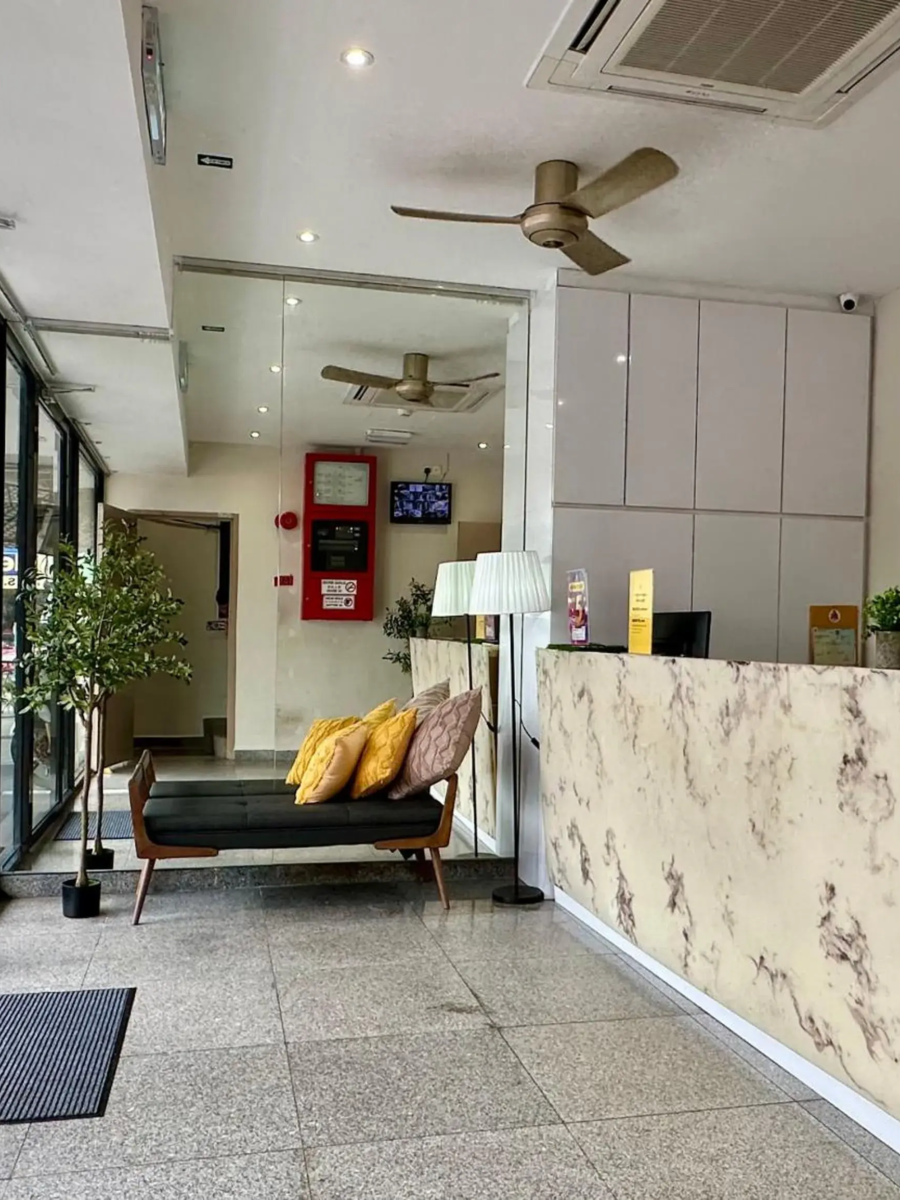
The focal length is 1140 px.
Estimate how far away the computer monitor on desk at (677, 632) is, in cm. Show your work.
Endpoints: (651, 634), (710, 634)
Physical span ≈ 23.9 cm
Apparent span = 710 - 651 = 59 px
Depth = focal length × physical span / apparent span = 1140 × 23.9 / 59 = 461.8 cm
